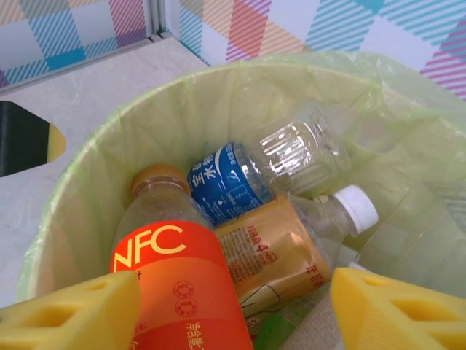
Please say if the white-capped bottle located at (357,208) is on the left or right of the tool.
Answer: right
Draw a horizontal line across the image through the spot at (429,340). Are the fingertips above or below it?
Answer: above
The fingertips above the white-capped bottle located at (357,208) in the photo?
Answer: nope
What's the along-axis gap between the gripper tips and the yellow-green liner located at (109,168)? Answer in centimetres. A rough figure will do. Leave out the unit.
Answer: 7
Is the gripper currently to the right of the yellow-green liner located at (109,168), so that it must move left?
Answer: yep
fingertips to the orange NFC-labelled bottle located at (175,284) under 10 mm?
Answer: nope
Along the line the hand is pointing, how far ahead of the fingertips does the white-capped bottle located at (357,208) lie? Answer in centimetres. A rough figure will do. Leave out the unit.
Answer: 8
